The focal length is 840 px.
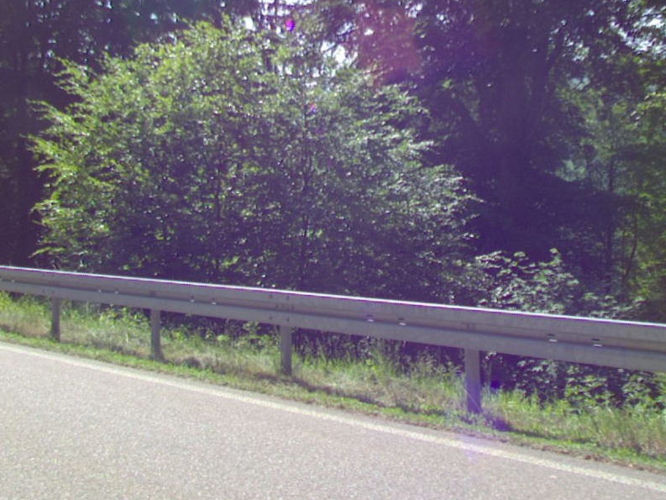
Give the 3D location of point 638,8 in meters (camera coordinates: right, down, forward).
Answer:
(9.53, -7.31, 25.70)

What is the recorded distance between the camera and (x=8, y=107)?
41351 mm

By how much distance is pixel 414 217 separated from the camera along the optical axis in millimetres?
18687

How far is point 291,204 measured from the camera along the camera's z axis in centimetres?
1655

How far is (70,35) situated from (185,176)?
29797 mm

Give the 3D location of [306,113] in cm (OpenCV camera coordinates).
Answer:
(-51, -253, 1579)

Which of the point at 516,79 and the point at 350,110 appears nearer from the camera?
the point at 350,110

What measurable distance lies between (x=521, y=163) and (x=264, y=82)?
9.58m

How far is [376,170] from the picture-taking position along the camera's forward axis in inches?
638

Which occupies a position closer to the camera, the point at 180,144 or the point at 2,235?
the point at 180,144

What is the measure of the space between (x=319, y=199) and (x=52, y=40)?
3045 cm

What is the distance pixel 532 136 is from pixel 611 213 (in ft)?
10.4

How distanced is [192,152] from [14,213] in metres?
30.1

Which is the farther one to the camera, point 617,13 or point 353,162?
point 617,13

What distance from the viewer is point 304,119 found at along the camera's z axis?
56.6 feet

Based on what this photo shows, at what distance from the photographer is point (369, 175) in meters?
16.5

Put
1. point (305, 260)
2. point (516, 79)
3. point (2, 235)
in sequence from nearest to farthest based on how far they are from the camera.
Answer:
point (305, 260) < point (516, 79) < point (2, 235)

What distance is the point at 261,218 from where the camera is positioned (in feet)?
51.8

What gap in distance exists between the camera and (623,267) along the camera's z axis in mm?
15334

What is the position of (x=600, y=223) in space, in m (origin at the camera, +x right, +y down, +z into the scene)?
(8.37, -0.85, 26.27)

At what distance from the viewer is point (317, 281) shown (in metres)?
15.3

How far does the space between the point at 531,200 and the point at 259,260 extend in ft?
39.6

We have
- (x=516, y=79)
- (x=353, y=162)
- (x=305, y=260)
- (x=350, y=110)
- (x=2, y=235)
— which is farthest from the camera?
(x=2, y=235)
